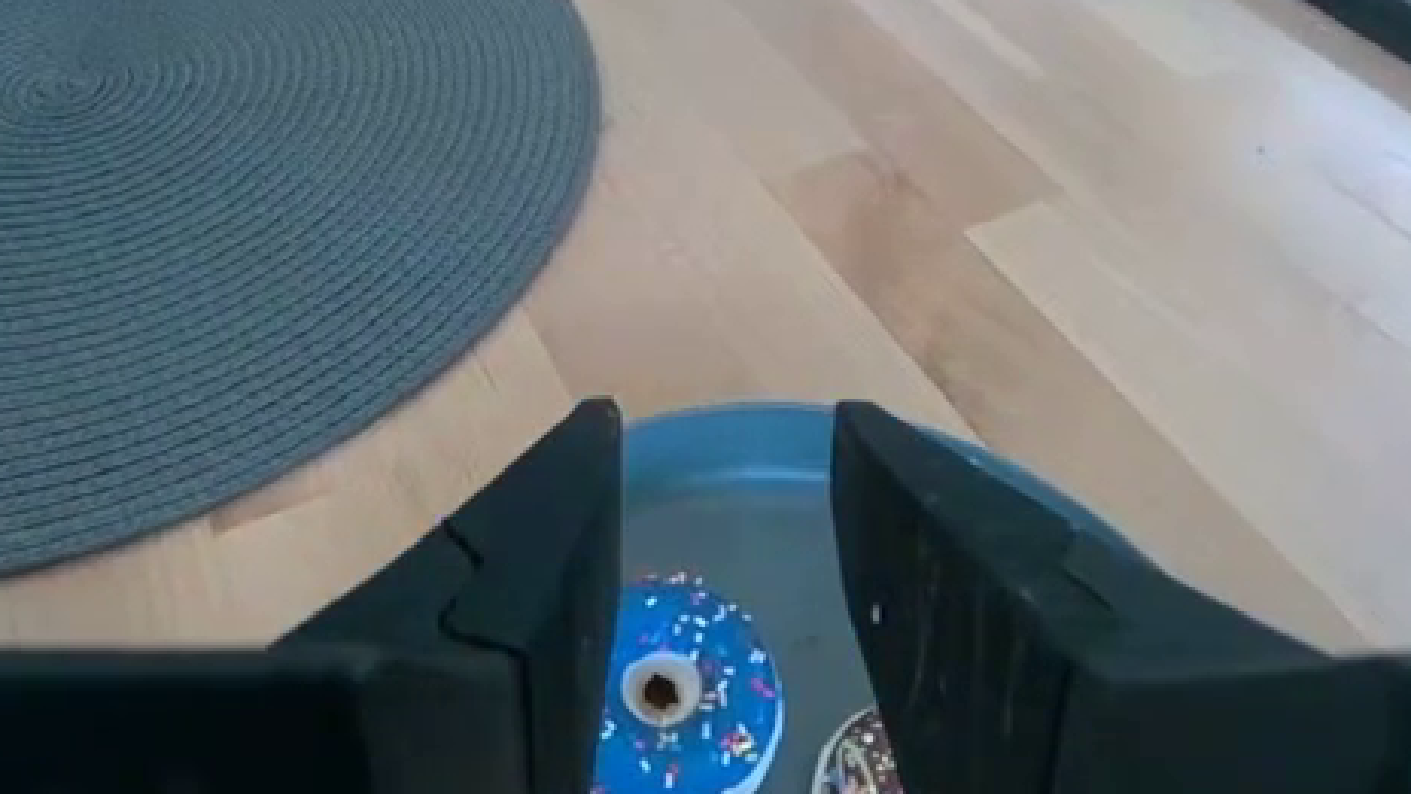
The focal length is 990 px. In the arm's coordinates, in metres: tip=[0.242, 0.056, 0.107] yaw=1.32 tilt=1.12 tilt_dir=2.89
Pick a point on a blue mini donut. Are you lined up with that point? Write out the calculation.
Blue mini donut: at (691, 725)
Where the gripper would land, going straight down: (703, 766)
Offset right in the image ~ -0.002 m
Offset up in the image ~ 0.008 m
Image right, in the arm's axes = (cos(yaw), sin(yaw)) = (cos(1.32), sin(1.32)) = (0.248, 0.969)
Image up, in the arm's axes = (-sin(yaw), cos(yaw)) = (-0.969, 0.248)
Move = offset right * image right + offset up * image up = -0.002 * (0.248, 0.969) + 0.008 * (-0.969, 0.248) = (-0.008, 0.000) m
Target = tip + move = (0.242, 0.056) + (-0.008, 0.000) = (0.234, 0.056) m
Length of the move = sqrt((-0.008)**2 + 0.000**2) = 0.008 m
Lined up (within 0.02 m)? 0.008 < 0.02, so yes
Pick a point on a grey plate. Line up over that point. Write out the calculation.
Grey plate: at (731, 460)
Where the gripper would land, going straight down: (703, 766)
Offset right in the image ~ 0.009 m
Offset up in the image ~ 0.074 m
Image right, in the arm's axes = (cos(yaw), sin(yaw)) = (cos(1.32), sin(1.32)) = (0.248, 0.969)
Image up, in the arm's axes = (-sin(yaw), cos(yaw)) = (-0.969, 0.248)
Move = offset right * image right + offset up * image up = 0.009 * (0.248, 0.969) + 0.074 * (-0.969, 0.248) = (-0.069, 0.027) m
Target = tip + move = (0.242, 0.056) + (-0.069, 0.027) = (0.173, 0.083) m
Length of the move = sqrt((-0.069)**2 + 0.027**2) = 0.074 m
Lined up before moving (within 0.02 m)? 0.074 >= 0.02, so no
